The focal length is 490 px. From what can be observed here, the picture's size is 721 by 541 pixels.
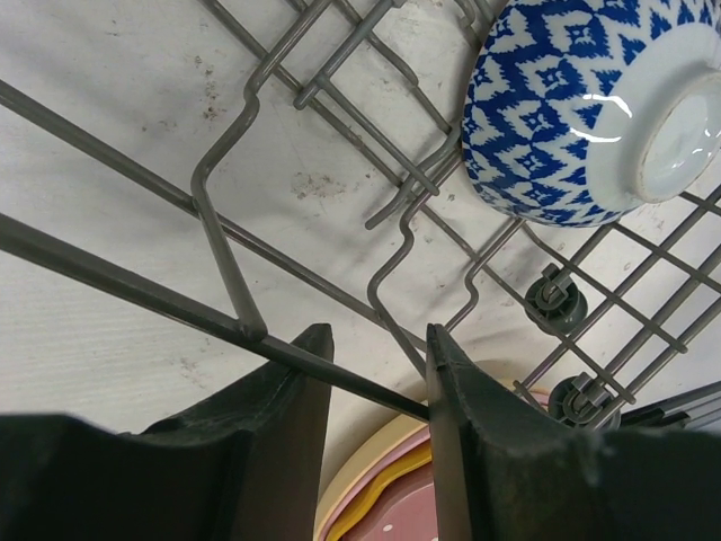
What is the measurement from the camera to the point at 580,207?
182 mm

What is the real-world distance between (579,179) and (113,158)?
155mm

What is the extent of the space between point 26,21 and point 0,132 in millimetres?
30

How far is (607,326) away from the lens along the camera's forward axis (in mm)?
349

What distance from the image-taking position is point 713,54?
159 millimetres

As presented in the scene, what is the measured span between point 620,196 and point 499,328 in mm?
129

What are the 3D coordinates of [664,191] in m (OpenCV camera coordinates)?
(0.117, -0.031, 0.178)

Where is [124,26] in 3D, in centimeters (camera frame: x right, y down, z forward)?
(-6.5, -6.7, 13.8)

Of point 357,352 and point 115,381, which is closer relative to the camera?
point 357,352

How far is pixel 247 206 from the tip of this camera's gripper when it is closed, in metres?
0.07

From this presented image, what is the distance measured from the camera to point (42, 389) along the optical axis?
186 millimetres

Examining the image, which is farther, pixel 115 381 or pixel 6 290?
pixel 115 381

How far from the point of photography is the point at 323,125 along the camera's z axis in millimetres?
177

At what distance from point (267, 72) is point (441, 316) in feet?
0.50

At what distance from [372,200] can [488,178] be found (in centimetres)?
4.8

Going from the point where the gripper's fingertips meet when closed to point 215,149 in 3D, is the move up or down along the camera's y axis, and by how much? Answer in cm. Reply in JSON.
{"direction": "up", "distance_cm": 5.9}

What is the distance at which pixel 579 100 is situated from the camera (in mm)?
155

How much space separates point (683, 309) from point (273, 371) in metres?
0.41

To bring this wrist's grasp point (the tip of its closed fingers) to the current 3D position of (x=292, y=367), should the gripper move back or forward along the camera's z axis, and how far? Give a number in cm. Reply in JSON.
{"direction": "back", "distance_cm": 4.5}

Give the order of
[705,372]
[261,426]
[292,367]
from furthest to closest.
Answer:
1. [705,372]
2. [292,367]
3. [261,426]

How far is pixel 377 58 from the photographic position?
172 millimetres

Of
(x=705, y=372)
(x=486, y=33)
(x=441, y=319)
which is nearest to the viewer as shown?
(x=486, y=33)

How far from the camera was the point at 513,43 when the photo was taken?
161mm

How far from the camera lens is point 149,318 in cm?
18.9

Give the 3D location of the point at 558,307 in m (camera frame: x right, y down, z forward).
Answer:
(0.100, 0.018, 0.239)

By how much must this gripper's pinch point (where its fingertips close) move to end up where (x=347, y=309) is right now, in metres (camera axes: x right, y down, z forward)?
(-0.011, -0.001, 0.079)
